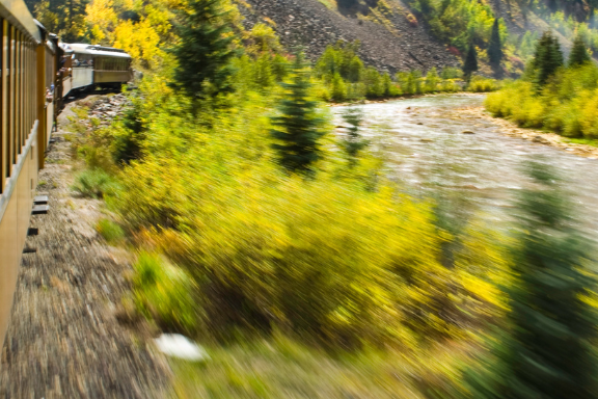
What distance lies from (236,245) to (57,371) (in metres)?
2.02

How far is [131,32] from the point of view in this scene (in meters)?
61.9

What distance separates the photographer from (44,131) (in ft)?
41.5

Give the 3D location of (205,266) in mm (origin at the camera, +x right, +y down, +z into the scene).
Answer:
(-892, 645, 6877)

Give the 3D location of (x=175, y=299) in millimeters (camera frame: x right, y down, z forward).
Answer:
(-1038, 857, 6133)

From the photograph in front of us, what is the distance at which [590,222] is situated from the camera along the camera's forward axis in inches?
489

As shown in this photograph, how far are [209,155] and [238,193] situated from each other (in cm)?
201

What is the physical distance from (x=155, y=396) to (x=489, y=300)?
2.53 m

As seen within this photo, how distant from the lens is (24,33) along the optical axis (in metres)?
6.20

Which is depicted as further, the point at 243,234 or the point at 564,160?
the point at 564,160

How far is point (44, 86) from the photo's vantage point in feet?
37.5

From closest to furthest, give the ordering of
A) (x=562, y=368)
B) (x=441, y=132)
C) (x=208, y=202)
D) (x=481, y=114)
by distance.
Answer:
(x=562, y=368), (x=208, y=202), (x=441, y=132), (x=481, y=114)

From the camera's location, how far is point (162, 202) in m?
8.83

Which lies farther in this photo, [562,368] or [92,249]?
[92,249]

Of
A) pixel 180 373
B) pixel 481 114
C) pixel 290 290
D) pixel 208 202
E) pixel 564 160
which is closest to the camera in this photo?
pixel 180 373

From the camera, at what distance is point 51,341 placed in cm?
567

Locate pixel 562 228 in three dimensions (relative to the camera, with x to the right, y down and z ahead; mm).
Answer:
(1517, 166, 3807)

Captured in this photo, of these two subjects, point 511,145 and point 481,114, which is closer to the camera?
point 511,145

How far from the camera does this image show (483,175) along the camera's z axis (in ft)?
56.7

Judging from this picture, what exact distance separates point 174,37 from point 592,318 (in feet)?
38.0

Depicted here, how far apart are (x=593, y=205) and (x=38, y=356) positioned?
1235 cm

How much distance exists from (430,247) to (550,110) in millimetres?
29231

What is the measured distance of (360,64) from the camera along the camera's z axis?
222ft
